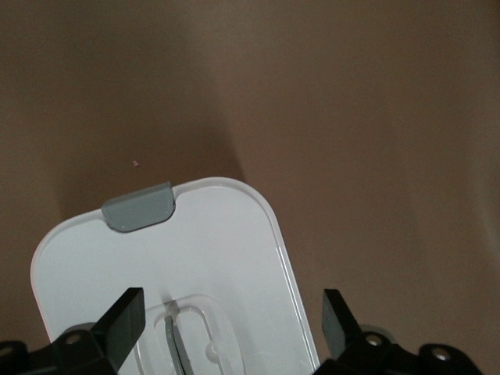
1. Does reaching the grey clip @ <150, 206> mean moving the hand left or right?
left
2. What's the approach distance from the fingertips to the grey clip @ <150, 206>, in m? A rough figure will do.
approx. 0.11m
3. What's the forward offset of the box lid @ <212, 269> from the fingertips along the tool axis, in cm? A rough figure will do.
approx. 12cm
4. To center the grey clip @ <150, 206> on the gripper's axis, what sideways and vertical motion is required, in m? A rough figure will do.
left 0.08m, up 0.04m
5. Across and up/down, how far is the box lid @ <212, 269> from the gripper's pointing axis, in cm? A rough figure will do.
left 3cm, down 2cm
